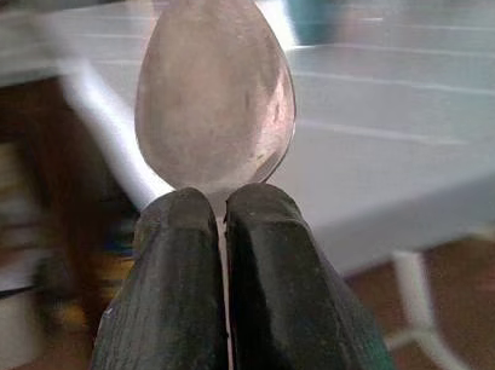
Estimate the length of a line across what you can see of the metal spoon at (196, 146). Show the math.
Physical size ~ 3.9 cm
Endpoints: (136, 127), (272, 171)
Size in the image = sqrt((272 - 136)**2 + (171 - 127)**2) = 143 px
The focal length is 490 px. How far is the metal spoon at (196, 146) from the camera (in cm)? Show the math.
Depth = focal length * physical size / size in the image = 490 * 3.9 / 143 = 13.4 cm
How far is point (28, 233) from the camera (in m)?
1.023
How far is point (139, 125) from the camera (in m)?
0.137
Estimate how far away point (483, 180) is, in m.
0.265
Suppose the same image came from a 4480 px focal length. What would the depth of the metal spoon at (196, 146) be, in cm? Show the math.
Depth = focal length * physical size / size in the image = 4480 * 3.9 / 143 = 122.2 cm
